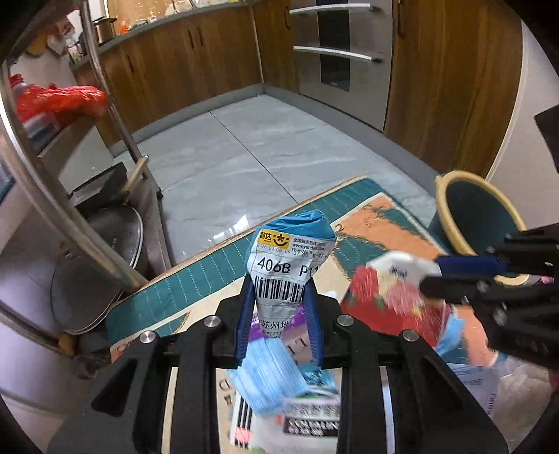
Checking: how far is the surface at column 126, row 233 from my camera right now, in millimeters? around 350 mm
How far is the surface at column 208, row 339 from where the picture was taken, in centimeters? around 6.8 cm
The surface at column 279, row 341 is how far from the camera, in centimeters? around 19.1 cm
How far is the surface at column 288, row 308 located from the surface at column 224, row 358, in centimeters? around 5.4 cm
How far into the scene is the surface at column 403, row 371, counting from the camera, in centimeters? around 5.2 cm
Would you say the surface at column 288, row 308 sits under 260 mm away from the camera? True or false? true
